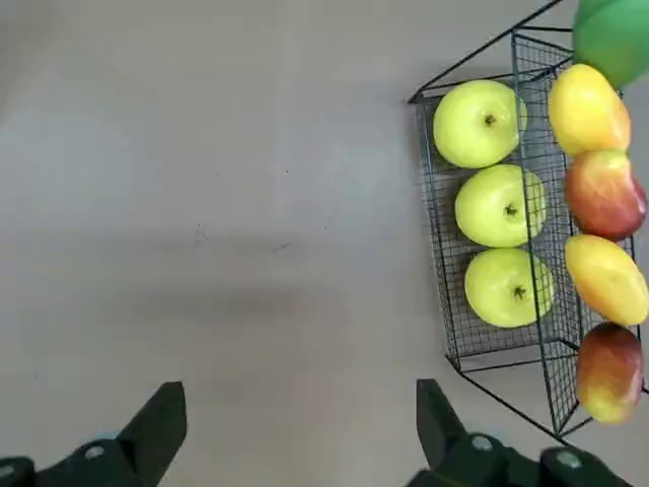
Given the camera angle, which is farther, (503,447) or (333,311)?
(333,311)

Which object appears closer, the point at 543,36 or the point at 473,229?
the point at 473,229

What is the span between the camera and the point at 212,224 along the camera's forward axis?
1.933 feet

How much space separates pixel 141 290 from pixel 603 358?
603 mm

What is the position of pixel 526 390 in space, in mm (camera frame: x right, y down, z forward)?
(312, 225, 605)

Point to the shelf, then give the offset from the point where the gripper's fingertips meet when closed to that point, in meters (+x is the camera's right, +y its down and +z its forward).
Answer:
(481,340), offset (0.245, 0.091, 0.441)

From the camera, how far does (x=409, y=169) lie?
0.577 metres

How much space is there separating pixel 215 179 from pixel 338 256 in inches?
8.48

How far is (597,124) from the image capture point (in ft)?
1.178

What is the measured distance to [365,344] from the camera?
606mm

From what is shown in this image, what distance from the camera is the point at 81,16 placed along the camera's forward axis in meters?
0.557

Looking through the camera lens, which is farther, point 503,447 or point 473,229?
point 473,229

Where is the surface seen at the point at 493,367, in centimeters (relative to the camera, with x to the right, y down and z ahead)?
(23.8, 17.4, 55.6)

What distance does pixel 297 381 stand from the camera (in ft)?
2.012

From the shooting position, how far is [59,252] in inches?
23.44

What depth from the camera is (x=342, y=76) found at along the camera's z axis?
563 millimetres

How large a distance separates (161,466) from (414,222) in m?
0.511

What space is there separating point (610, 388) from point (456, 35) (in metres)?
0.480
